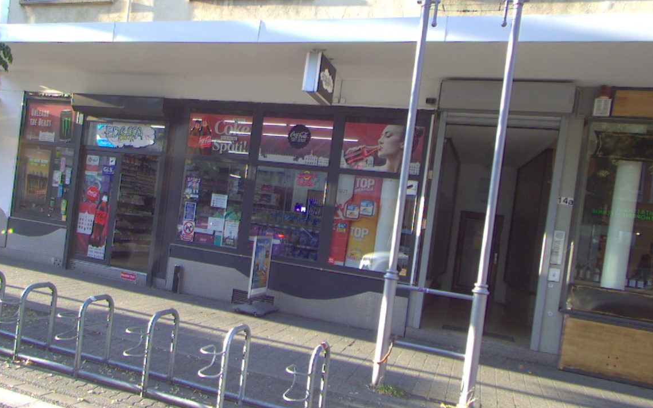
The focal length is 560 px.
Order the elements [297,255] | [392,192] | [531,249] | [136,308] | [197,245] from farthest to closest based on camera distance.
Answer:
[531,249]
[297,255]
[197,245]
[392,192]
[136,308]

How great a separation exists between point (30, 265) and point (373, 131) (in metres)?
6.85

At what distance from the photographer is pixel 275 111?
9200 millimetres

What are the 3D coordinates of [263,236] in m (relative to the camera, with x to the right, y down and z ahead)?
(-1.06, 0.52, 9.18)

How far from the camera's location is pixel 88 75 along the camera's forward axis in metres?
10.3

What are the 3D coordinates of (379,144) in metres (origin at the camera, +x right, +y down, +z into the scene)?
(0.77, -0.85, 8.73)

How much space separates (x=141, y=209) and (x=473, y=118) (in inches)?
332

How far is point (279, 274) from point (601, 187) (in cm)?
698

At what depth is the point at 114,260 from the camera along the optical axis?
1130 centimetres

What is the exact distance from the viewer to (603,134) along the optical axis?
7.91 meters

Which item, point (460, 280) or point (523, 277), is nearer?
point (523, 277)

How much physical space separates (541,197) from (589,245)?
2.25 meters

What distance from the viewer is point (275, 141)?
9.15 m

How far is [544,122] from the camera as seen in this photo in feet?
26.8

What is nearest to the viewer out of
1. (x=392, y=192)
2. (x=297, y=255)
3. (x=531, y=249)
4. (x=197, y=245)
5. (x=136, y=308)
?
(x=136, y=308)

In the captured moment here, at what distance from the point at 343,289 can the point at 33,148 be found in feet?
22.1

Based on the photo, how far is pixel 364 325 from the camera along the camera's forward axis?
28.1 feet

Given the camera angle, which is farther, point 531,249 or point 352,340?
point 531,249

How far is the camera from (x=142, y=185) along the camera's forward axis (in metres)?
15.3

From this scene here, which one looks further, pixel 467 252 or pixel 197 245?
pixel 467 252

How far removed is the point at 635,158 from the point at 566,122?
2.97ft

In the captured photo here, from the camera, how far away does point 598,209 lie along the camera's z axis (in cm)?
1201

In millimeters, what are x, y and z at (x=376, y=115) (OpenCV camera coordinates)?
(717, -1287, 8739)
